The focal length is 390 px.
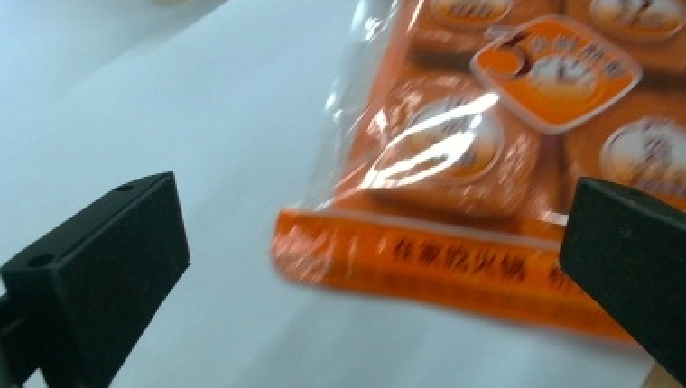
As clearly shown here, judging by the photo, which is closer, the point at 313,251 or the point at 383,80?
the point at 313,251

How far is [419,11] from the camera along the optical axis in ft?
0.591

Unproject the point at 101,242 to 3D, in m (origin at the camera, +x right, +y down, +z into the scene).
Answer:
(-0.041, 0.008, 0.066)

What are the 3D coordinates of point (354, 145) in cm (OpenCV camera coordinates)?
(0.5, -2.0, 16.3)

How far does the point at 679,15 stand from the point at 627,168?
0.082m

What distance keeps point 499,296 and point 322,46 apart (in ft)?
0.506

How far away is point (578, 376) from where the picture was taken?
0.123 m

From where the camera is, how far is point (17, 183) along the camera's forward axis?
0.190m

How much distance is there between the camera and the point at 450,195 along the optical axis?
0.140 meters

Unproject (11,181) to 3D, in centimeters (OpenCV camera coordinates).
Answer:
(-16.1, -0.6, 19.1)

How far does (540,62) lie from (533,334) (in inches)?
4.08

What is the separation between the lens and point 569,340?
128 mm

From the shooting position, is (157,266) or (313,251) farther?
(313,251)

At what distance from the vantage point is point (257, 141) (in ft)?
0.607

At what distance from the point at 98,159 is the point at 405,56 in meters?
0.154

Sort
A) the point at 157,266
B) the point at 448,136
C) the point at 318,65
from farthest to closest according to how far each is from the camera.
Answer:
the point at 318,65 > the point at 448,136 > the point at 157,266

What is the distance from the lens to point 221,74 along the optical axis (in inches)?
8.30

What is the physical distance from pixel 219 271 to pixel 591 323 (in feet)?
0.438

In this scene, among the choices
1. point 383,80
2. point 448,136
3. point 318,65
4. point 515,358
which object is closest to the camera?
point 515,358

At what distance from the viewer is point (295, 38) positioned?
0.218 metres

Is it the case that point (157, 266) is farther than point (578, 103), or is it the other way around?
point (578, 103)

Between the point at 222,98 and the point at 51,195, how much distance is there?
0.092 m

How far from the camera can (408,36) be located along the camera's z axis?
0.575ft
